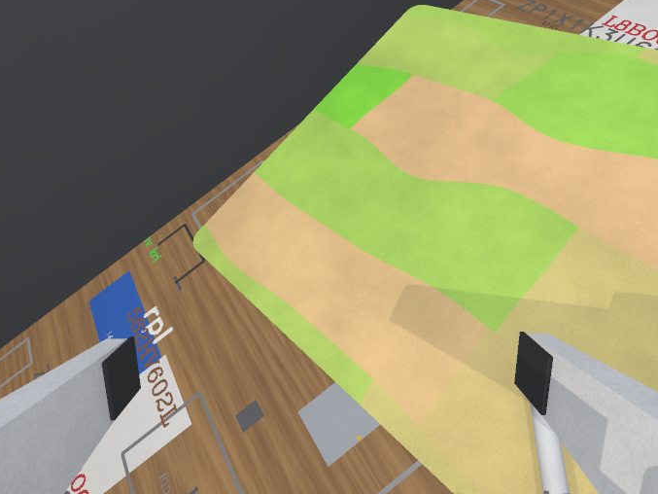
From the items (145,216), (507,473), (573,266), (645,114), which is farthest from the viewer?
(145,216)

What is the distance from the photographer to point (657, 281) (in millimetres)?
167

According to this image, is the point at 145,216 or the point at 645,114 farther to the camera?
the point at 145,216

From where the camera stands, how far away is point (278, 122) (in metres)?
0.488

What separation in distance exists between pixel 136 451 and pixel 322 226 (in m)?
0.160

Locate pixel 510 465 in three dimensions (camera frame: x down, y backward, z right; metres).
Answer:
(0.087, -0.153, 0.073)

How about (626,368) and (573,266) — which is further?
(573,266)

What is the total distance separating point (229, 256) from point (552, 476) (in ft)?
0.639

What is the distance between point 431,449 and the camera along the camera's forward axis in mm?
164

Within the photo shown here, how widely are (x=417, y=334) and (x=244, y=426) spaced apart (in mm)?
99

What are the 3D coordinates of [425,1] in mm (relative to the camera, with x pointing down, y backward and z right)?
(-318, -489, 125)

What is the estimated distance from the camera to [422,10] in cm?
29.7

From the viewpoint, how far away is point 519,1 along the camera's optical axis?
270mm

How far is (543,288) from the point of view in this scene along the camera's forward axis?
0.179 meters

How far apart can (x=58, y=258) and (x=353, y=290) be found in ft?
1.344

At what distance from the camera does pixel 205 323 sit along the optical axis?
22.6 cm

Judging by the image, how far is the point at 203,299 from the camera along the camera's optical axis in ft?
0.768

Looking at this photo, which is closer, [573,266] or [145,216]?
[573,266]

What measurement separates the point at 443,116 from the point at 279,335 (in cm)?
17.0

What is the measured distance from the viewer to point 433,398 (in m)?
0.172

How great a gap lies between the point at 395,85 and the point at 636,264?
0.594 ft

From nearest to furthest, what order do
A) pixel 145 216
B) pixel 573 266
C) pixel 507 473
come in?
pixel 507 473 < pixel 573 266 < pixel 145 216

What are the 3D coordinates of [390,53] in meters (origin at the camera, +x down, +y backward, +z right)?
(-0.146, -0.285, 0.046)
